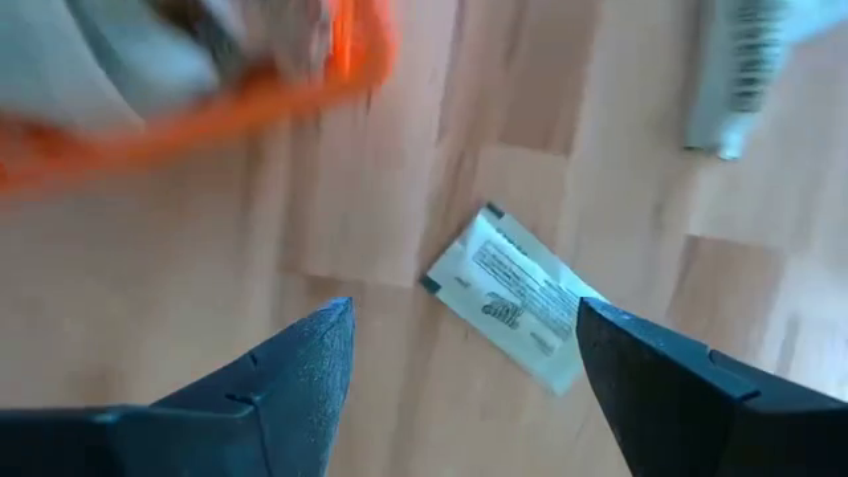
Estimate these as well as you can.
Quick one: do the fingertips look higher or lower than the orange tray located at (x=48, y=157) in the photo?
Lower.

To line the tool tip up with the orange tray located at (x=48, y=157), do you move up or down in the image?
Up.

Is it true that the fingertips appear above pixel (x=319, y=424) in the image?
Yes.

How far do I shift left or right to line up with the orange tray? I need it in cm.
10.4 centimeters left.

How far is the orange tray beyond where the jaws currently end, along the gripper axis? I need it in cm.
About 0.8 centimeters.

